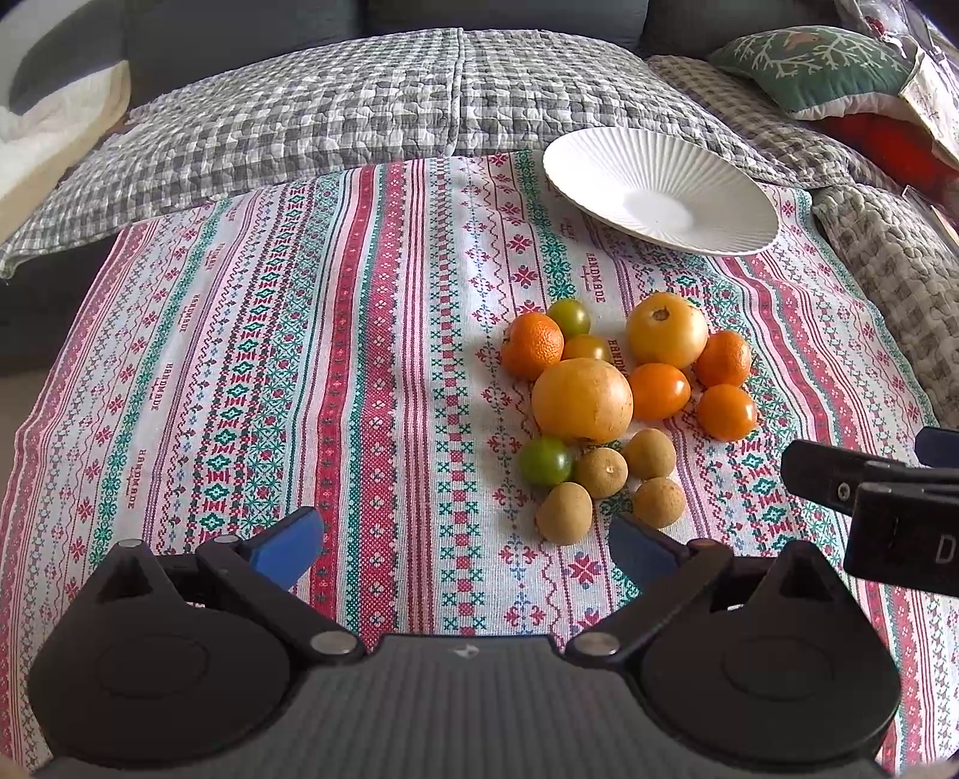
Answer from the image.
(1) The large yellow-orange fruit seen at (x=582, y=400): how wide? [millimeters] Roughly is fine.
Solution: around 50mm
(2) Now find how far the empty white ribbed plate seen at (x=660, y=189) is from the large yellow-orange fruit seen at (x=582, y=400). [millimeters] Roughly is fine.
Solution: around 285mm
(3) What is the depth value of the yellow tomato-like fruit seen at (x=667, y=330)? [millimeters] Roughly is fine.
Solution: around 233mm
(4) Camera-to-large yellow-orange fruit seen at (x=582, y=400) range? [millimeters] Roughly is fine.
Solution: around 203mm
(5) What's nearer the camera in this picture, the empty white ribbed plate or the striped patterned cloth?
Solution: the striped patterned cloth
(6) Q: distance between the yellow tomato-like fruit seen at (x=667, y=330) and the striped patterned cloth seen at (x=360, y=360)? [millimeters] Roughly is fine.
Solution: around 181mm
